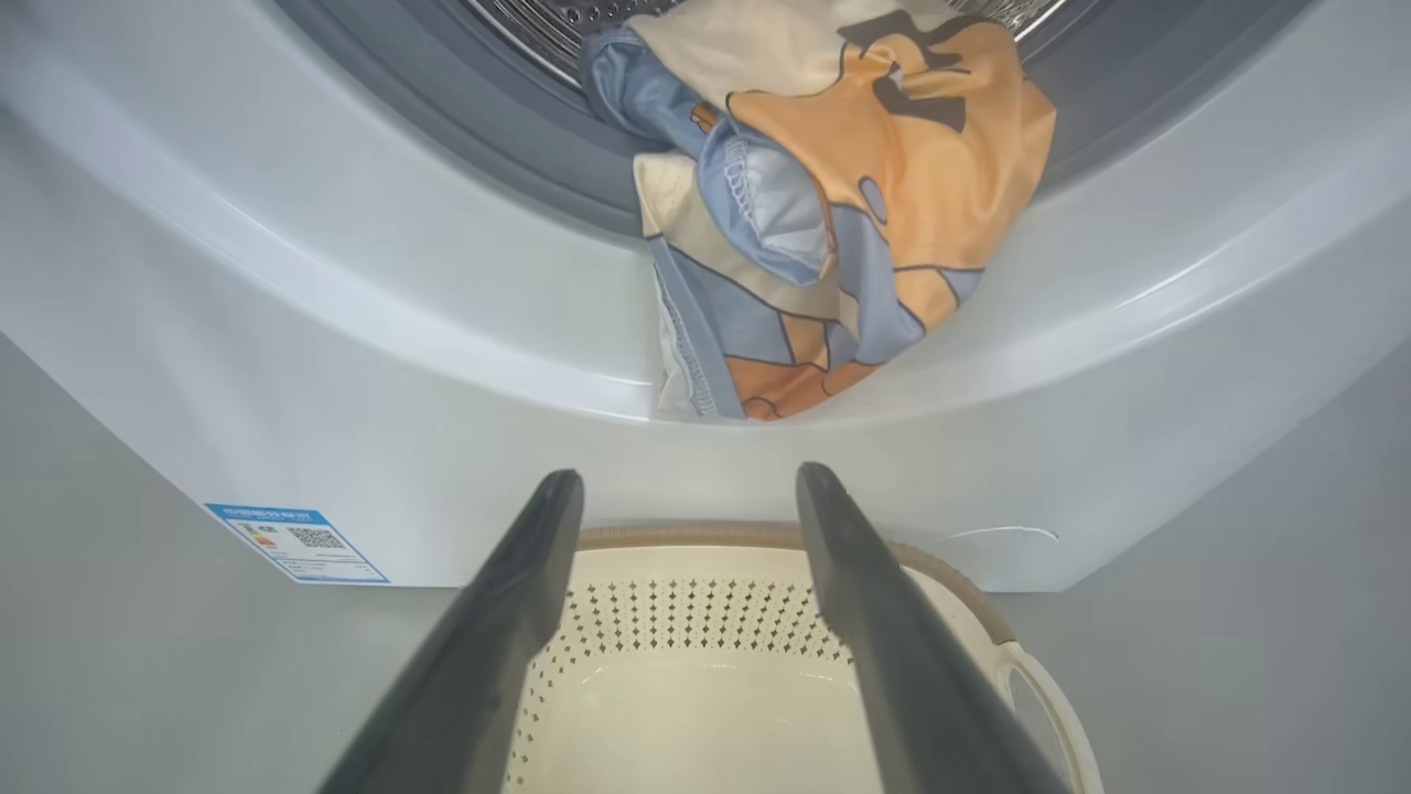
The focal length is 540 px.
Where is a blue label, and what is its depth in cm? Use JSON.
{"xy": [295, 540], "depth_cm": 31.6}
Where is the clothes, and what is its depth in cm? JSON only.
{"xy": [838, 208], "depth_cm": 13.8}
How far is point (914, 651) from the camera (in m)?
0.060
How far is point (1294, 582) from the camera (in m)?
0.436
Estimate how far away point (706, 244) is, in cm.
17.4
